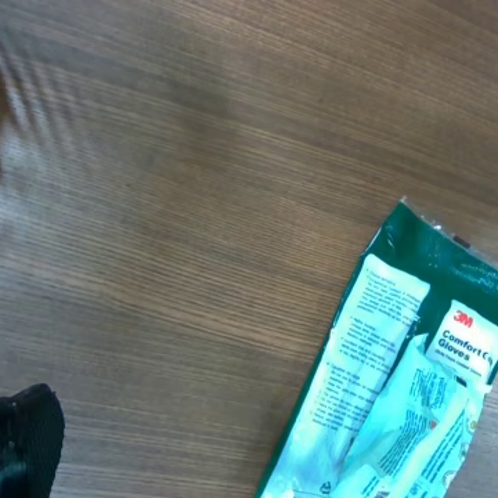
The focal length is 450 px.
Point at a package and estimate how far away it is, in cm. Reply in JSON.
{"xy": [375, 440], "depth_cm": 28.4}
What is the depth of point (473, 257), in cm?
32.8
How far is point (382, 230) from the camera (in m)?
0.311
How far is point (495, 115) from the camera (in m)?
0.355
